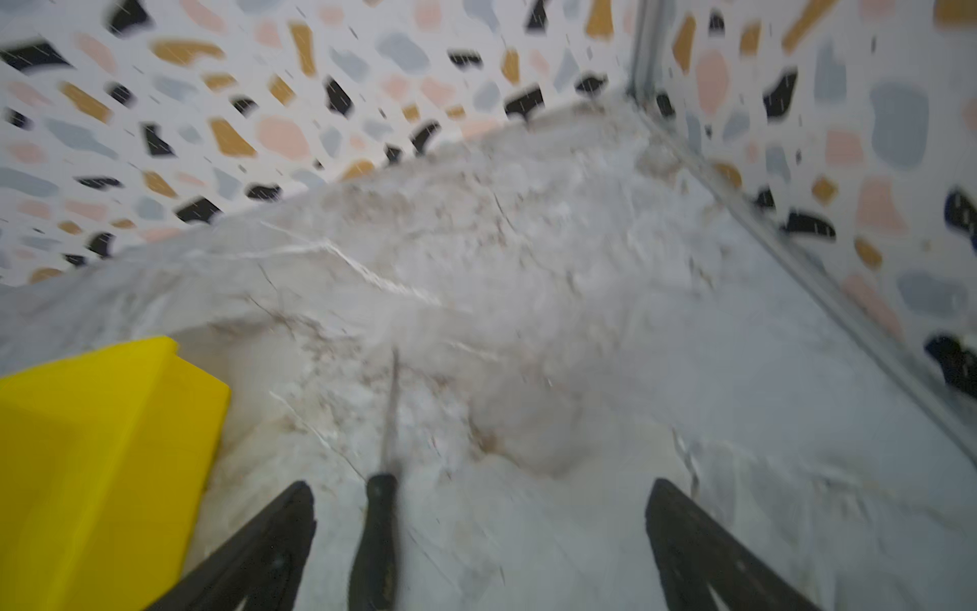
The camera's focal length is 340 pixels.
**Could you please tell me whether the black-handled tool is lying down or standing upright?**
It is lying down on the marble-patterned surface.

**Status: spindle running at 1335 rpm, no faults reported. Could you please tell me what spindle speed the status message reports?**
The reported spindle speed is 1335 rpm.

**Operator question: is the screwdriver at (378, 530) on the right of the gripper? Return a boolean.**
false

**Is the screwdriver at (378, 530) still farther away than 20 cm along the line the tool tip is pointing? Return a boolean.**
false

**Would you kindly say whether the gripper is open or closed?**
The gripper is open, with its two dark fingers apart.

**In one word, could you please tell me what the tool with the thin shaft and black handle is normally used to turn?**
Screws

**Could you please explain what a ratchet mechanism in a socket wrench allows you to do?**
It lets you keep turning a fastener in one direction by swinging the handle back and forth without removing the wrench.

